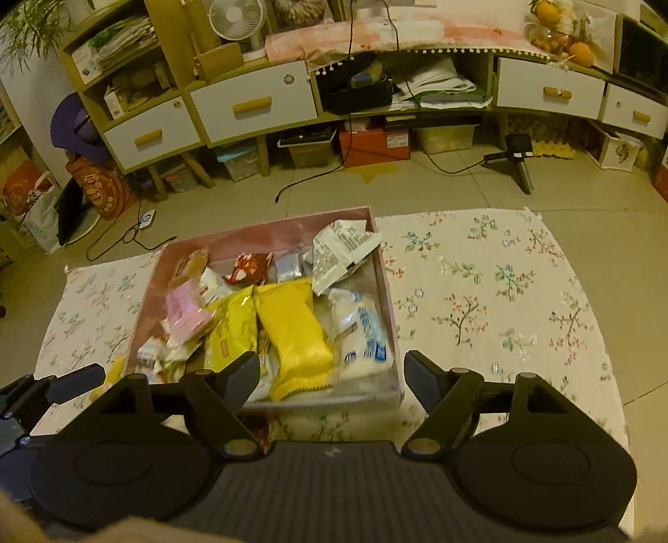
Q1. How much is the distance from point x=88, y=432 to point x=335, y=252 in metres?
A1. 0.253

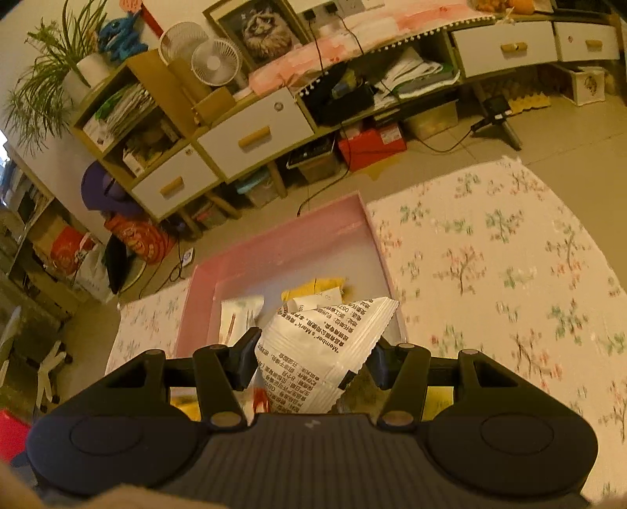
Q2. How much is the distance from point x=312, y=325 to point x=540, y=382 in metres?
A2. 0.198

